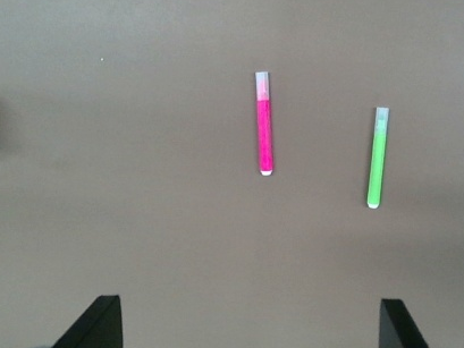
To center the green pen at (374,158) on the tool axis, the gripper moves thirteen centimetres right and zero centimetres up.
The axial distance from the jaws to the magenta pen at (263,122) is forty centimetres.
The along-axis distance from the fingertips to the green pen at (374,158) works out to forty centimetres.
